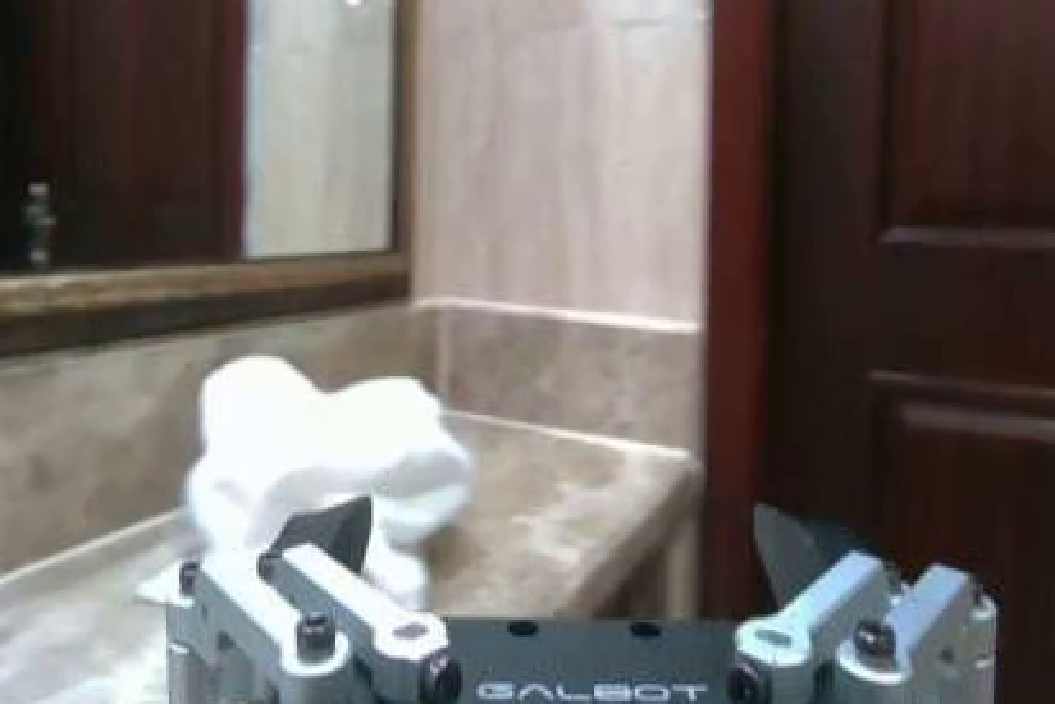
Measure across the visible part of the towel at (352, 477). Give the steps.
Actual size ≈ 21.7 cm
Edges: (201, 437), (461, 506)
Apparent size = √((461 − 201)² + (506 − 437)²) = 269 px
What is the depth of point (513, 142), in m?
1.122
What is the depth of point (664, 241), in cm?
103.3
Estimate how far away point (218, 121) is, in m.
1.318
